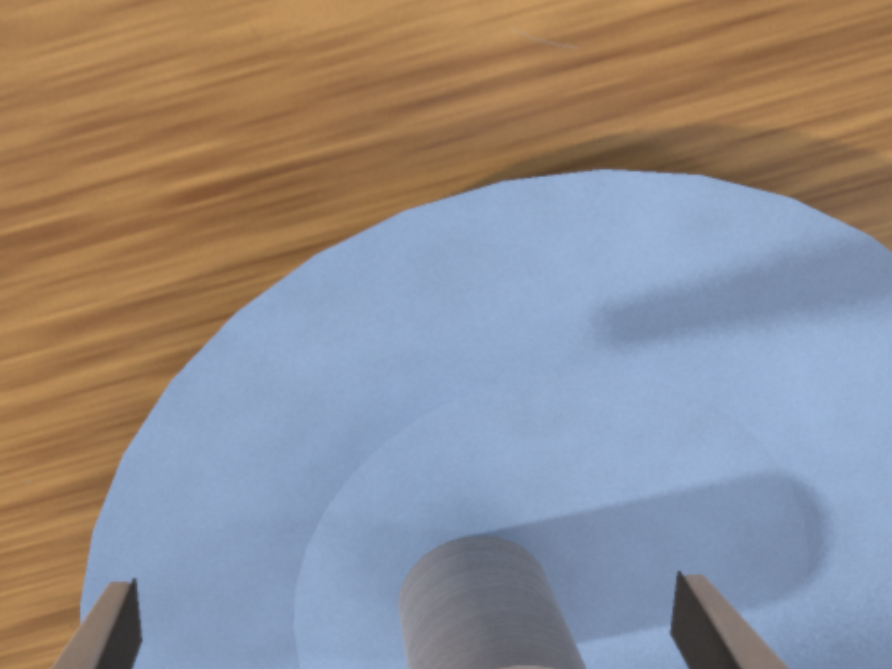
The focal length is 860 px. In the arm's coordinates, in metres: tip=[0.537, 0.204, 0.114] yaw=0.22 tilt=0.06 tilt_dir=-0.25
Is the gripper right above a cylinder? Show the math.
Cylinder: pixel (493, 648)
Where the gripper would land: (375, 423)
Error right in the image ≈ 0.024 m
Error up in the image ≈ -0.037 m
Image right, in the arm's axes = (cos(yaw), sin(yaw)) = (cos(0.22), sin(0.22)) = (0.976, 0.218)
Image up, in the arm's axes = (-sin(yaw), cos(yaw)) = (-0.218, 0.976)
Move = error right × image right + error up × image up = 0.024 × (0.976, 0.218) + (-0.037) × (-0.218, 0.976) = (0.031, -0.031) m
Goal = tip + move = (0.537, 0.204) + (0.031, -0.031) = (0.568, 0.173) m
Distance to move = √(0.031² + (-0.031)²) = 0.044 m
Lined up (within 0.02 m)? 0.044 ≥ 0.02, so no
